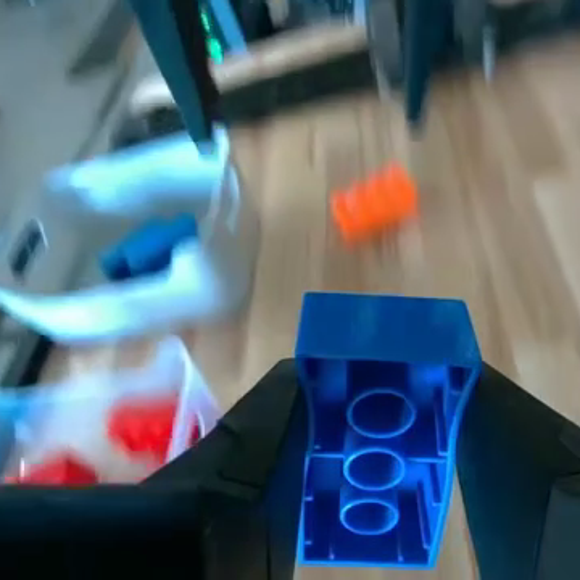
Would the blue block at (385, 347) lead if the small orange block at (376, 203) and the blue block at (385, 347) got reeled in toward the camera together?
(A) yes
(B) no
(A)
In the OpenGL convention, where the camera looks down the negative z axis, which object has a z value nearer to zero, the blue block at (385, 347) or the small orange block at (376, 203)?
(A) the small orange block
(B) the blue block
(B)
